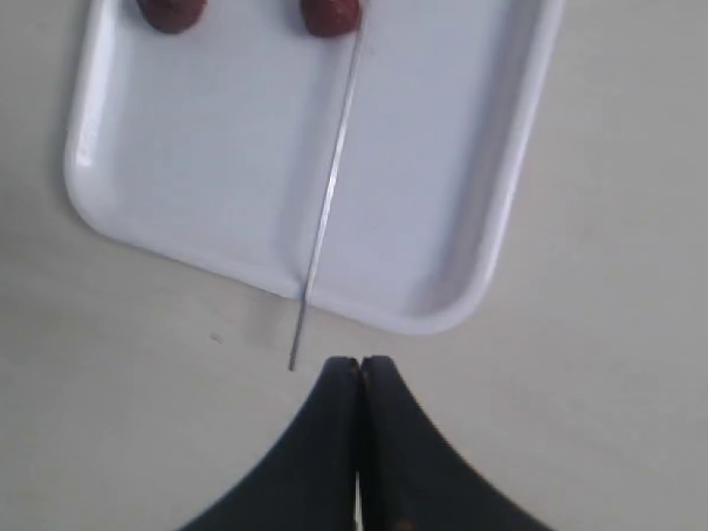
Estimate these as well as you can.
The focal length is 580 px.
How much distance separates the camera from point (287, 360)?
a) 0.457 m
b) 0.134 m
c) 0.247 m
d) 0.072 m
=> c
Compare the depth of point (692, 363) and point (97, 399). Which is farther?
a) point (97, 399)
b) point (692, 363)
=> a
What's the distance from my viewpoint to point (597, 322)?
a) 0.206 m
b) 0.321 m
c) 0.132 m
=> a
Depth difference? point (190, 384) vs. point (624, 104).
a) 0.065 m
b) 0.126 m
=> a
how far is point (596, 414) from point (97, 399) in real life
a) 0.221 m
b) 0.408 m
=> a
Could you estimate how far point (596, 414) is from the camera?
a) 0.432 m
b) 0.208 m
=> b
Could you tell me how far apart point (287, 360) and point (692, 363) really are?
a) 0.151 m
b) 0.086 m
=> a
